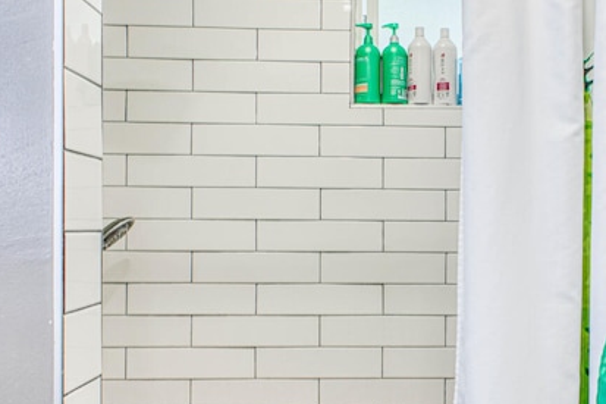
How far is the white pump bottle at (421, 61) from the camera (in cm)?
257.2
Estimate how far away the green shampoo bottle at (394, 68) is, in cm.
257.6
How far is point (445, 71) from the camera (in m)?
2.574
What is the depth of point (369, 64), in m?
2.578
